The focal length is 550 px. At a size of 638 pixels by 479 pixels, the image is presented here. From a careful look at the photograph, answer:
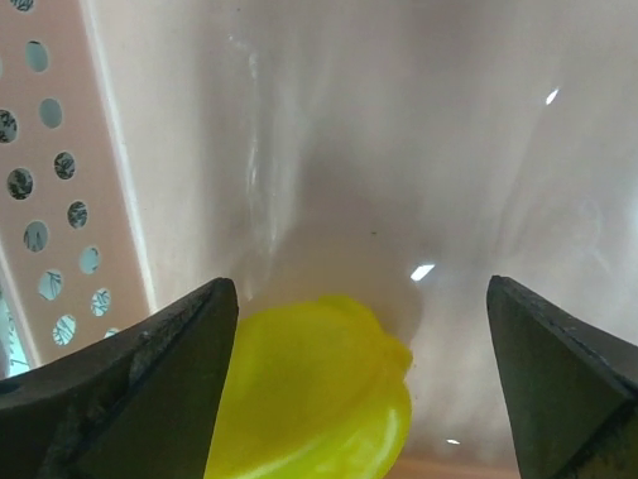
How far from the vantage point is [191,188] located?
0.567 feet

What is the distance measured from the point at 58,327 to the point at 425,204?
0.111 metres

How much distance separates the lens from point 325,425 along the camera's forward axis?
0.468 ft

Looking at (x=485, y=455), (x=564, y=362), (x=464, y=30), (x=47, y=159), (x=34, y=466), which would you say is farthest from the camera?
(x=485, y=455)

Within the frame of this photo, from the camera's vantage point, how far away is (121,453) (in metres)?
0.085

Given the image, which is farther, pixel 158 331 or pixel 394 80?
pixel 394 80

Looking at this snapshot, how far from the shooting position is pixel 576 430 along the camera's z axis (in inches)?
3.39

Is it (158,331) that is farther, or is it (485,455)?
(485,455)

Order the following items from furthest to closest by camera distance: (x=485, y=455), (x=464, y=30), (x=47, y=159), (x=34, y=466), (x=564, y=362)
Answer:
(x=485, y=455)
(x=47, y=159)
(x=464, y=30)
(x=564, y=362)
(x=34, y=466)

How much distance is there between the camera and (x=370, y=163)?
0.154 meters

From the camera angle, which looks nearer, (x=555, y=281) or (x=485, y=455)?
(x=555, y=281)

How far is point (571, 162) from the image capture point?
139mm

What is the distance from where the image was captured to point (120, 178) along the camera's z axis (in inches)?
7.05

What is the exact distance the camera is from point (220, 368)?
0.138 metres

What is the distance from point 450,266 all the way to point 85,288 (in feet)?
0.363

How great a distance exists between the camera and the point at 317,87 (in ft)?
0.488

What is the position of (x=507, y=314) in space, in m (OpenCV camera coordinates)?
(0.045, 0.018, 0.128)

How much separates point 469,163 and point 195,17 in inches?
3.34

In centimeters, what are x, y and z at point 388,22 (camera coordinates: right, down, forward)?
(1.8, -5.6, 13.7)

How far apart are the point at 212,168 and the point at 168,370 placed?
0.260 ft

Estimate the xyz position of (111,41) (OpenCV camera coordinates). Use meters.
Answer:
(-0.059, -0.057, 0.159)

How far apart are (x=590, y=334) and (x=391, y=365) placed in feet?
0.215

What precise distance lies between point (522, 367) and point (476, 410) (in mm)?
71
